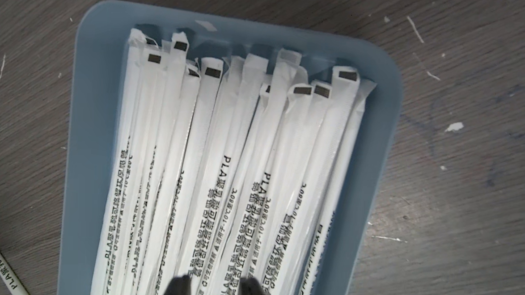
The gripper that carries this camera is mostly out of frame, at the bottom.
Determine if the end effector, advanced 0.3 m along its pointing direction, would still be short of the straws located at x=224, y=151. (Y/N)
N
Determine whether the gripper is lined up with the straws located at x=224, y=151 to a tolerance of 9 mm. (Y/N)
N
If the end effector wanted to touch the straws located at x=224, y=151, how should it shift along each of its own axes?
0.001 m to the left, then 0.020 m down, then 0.110 m forward
